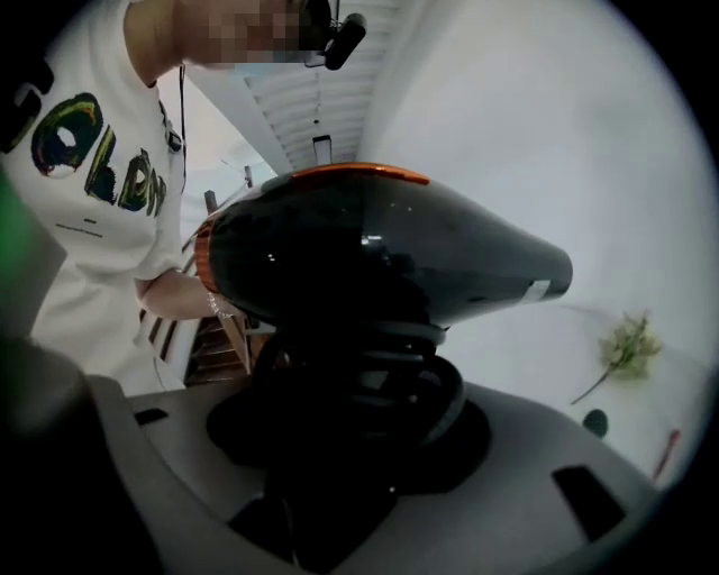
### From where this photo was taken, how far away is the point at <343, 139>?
Approx. 197.9 cm.

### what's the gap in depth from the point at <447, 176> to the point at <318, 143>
Approx. 64.3 cm.

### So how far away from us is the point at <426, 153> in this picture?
Approx. 94.0 cm.

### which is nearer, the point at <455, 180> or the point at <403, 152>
The point at <455, 180>.

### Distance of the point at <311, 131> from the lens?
Approx. 162.0 cm.

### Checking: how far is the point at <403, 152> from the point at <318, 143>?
Approx. 96.0 cm.

